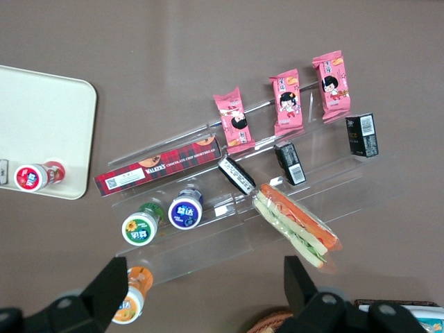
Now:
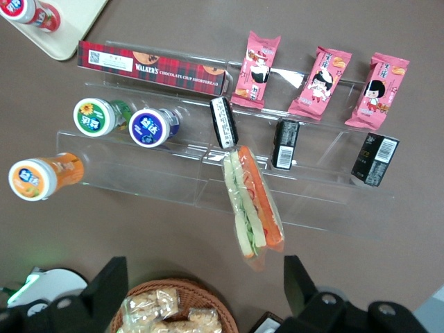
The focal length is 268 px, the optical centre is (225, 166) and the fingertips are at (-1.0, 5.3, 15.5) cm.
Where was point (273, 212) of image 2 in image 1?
[316, 222]
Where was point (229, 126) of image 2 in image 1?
[243, 175]
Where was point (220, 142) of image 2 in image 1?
[242, 191]
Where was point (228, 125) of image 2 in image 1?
[242, 175]
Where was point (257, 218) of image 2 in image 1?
[308, 233]
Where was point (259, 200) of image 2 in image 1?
[300, 219]
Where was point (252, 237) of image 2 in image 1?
[313, 250]
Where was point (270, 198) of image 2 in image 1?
[307, 212]
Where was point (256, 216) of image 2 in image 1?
[306, 232]
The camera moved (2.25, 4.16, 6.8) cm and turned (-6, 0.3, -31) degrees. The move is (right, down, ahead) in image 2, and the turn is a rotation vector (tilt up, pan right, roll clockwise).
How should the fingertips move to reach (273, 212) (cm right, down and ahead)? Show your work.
Same point in image 1: (316, 222)
Lens distortion: small
Corrected for the turn = (316, 222) rotated by (6, -0.3, 31) degrees = (279, 232)
Disparity in y = 232 − 212 = 20 px
Pixels from centre = 232 − 166 = 66 px
Depth = (focal length × move down − pixels from centre × move ahead) / disparity = (268 × 4.16 − 66 × 6.8) / 20 = (1114.88 − 448.8) / 20 = 666.08 / 20 = 33.3 cm
Right of the camera = (x − centre x) × depth / focal length = (273 − 225) × 33.3 / 268 = 6.0 cm
Down from the camera = (y − centre y) × depth / focal length = (212 − 166) × 33.3 / 268 = 5.7 cm
From the fingertips = (right, down, depth) − fingertips = (6.0, 5.7, 33.3) − (-1.0, 5.3, 15.5) = (7.0, 0.4, 17.8) cm
Would closing now pinch that exact spot? no
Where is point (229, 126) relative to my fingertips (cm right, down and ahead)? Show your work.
Same point in image 1: (243, 175)
Lens distortion: small
Corrected for the turn = (243, 175) rotated by (6, -0.3, 31) degrees = (242, 156)
Disparity in y = 156 − 126 = 30 px
Pixels from centre = 156 − 166 = -10 px
Depth = (focal length × move down − pixels from centre × move ahead) / disparity = (268 × 4.16 − (-10) × 6.8) / 30 = (1114.88 − (-68)) / 30 = 1182.88 / 30 = 39.4 cm
Right of the camera = (x − centre x) × depth / focal length = (229 − 225) × 39.4 / 268 = 0.6 cm
Down from the camera = (y − centre y) × depth / focal length = (126 − 166) × 39.4 / 268 = -5.9 cm
From the fingertips = (right, down, depth) − fingertips = (0.6, -5.9, 39.4) − (-1.0, 5.3, 15.5) = (1.6, -11.2, 23.9) cm
Would closing now pinch that exact spot? no
